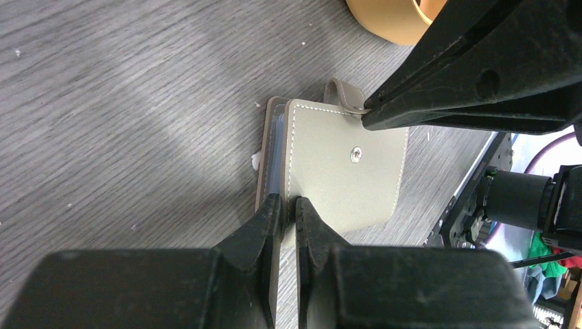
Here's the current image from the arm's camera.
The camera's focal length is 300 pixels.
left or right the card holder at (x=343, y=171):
right
